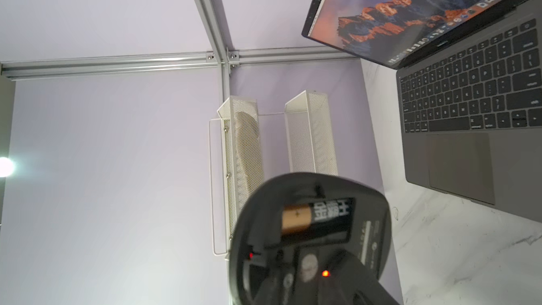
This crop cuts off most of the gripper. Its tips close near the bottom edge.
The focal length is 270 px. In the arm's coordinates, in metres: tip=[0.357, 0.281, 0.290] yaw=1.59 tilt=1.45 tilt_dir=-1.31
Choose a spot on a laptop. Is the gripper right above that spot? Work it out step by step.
Laptop: at (413, 5)
Going straight down, the gripper lands: right of the image
Gap right in the image: about -0.295 m
Gap up in the image: about 0.002 m
Image right, in the arm's axes = (cos(yaw), sin(yaw)) = (cos(1.59), sin(1.59)) = (-0.019, 1.000)
Image up, in the arm's axes = (-sin(yaw), cos(yaw)) = (-1.000, -0.019)
Move = gap right * image right + gap up * image up = -0.295 * (-0.019, 1.000) + 0.002 * (-1.000, -0.019) = (0.004, -0.295) m
New position = tip + move = (0.357, 0.281) + (0.004, -0.295) = (0.361, -0.014) m
Length of the move = sqrt(0.004^2 + (-0.295)^2) = 0.295 m
Lined up (within 0.02 m)? 0.295 >= 0.02, so no
